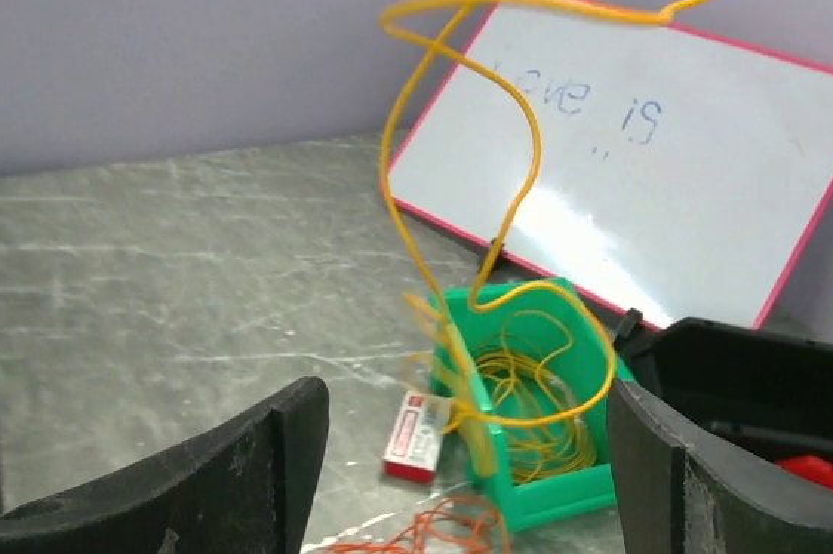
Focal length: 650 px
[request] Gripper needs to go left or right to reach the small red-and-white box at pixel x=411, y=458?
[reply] left
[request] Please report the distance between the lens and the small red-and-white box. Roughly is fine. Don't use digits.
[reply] four hundred fifty-eight millimetres
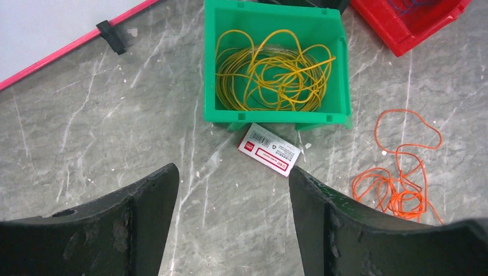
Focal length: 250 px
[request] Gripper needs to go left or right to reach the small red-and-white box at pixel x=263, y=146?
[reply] right
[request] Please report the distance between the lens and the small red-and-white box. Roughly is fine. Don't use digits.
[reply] two hundred ninety-seven millimetres
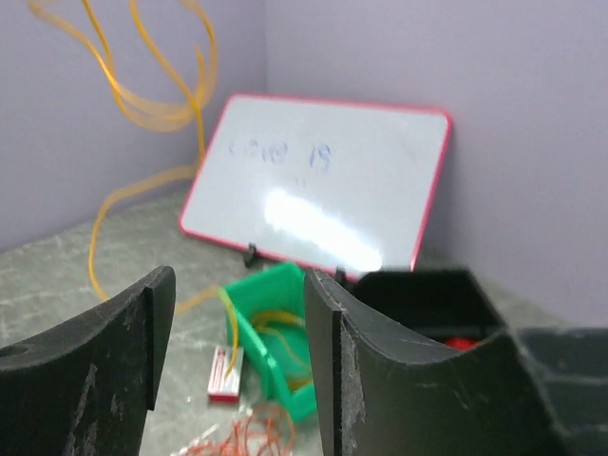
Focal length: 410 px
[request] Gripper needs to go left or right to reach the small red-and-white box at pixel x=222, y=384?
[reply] left
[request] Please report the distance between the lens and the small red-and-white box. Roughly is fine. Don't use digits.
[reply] four hundred ninety-seven millimetres
